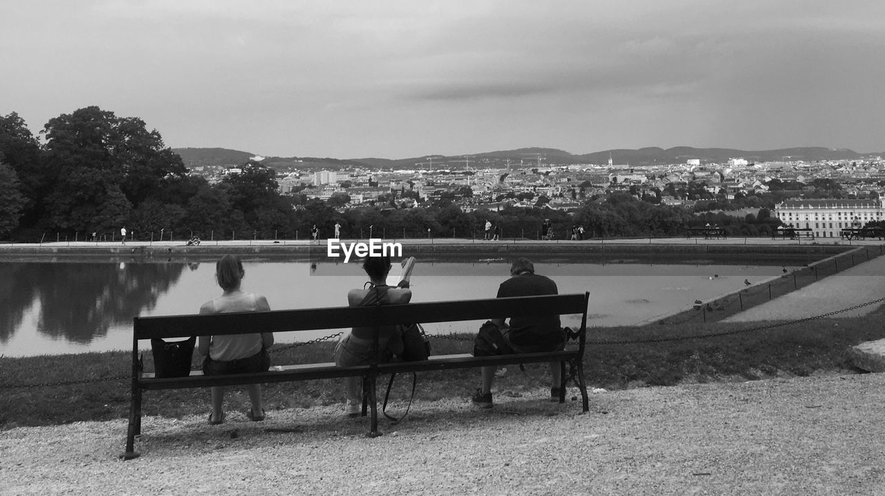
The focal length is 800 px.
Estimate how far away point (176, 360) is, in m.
4.355
